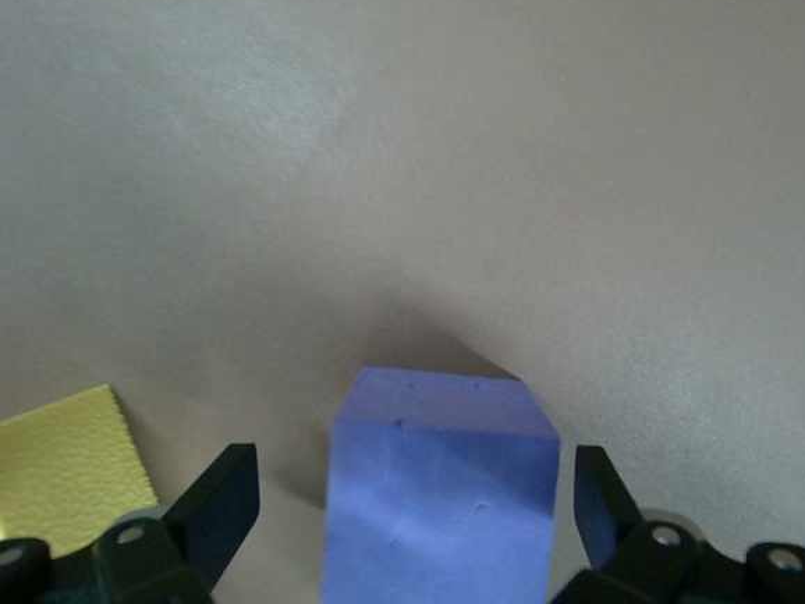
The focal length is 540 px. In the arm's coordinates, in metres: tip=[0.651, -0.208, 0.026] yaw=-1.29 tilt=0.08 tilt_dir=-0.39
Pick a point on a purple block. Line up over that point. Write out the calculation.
Purple block: at (438, 491)
Where the gripper would land: (416, 479)
Offset right in the picture ≈ 0.006 m
Offset up in the picture ≈ 0.008 m (measured in the arm's xy plane; from this camera angle, the point appears below the landing spot)
Picture right, in the arm's axes = (cos(yaw), sin(yaw)) = (cos(-1.29), sin(-1.29)) = (0.277, -0.961)
Picture up, in the arm's axes = (-sin(yaw), cos(yaw)) = (0.961, 0.277)
Move = offset right × picture right + offset up × picture up = 0.006 × (0.277, -0.961) + 0.008 × (0.961, 0.277) = (0.009, -0.004) m
New position = tip + move = (0.651, -0.208) + (0.009, -0.004) = (0.660, -0.212) m
Length of the move = √(0.009² + (-0.004)²) = 0.010 m
Lined up to begin with (within 0.02 m)? 0.010 < 0.02, so yes
